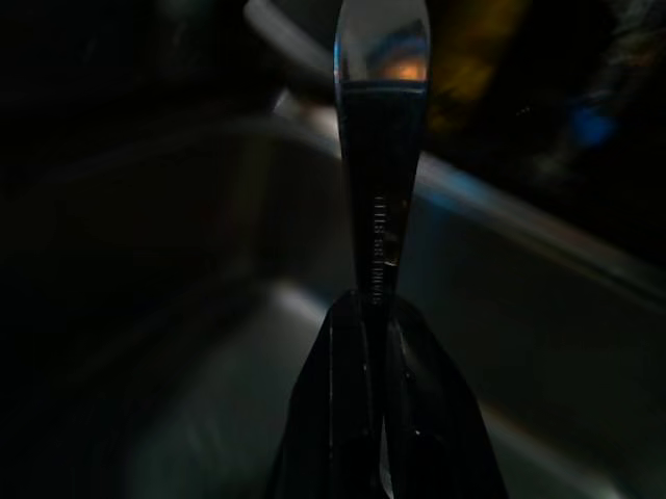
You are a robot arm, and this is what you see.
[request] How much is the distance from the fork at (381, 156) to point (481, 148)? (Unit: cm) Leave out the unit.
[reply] 31.3
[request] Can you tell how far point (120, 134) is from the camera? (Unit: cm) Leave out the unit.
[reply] 27.2
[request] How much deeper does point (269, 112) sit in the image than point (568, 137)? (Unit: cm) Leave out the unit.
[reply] 5.9
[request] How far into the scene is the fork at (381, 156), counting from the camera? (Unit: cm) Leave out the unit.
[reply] 7.4
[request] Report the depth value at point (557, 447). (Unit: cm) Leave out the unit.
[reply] 35.9
